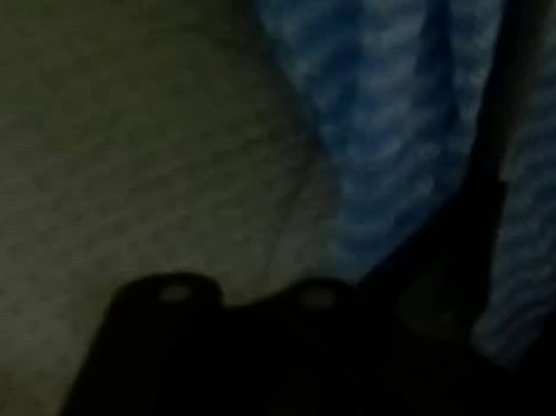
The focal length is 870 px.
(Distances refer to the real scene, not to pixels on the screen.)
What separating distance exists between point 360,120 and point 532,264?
49mm

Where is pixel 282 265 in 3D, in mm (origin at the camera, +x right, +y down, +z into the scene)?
(1, 10, 160)

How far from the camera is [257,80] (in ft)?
0.491

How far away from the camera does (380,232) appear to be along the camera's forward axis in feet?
0.472

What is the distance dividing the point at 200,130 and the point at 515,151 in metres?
0.054

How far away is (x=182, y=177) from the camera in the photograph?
5.94 inches

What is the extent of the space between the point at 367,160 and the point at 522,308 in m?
0.049

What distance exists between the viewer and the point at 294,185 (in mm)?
156

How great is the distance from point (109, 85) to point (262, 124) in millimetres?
25

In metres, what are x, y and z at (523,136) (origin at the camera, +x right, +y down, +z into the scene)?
(0.042, -0.012, 0.145)

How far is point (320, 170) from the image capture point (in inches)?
6.12

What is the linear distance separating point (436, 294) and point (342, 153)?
0.110 ft

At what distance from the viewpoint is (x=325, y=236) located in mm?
159

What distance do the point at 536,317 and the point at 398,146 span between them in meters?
0.052

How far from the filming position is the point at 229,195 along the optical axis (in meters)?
0.154

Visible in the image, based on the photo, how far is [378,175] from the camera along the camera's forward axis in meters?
0.138

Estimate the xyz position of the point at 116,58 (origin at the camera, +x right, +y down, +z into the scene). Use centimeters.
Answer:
(-2.5, -2.4, 14.5)

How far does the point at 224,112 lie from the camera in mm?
150
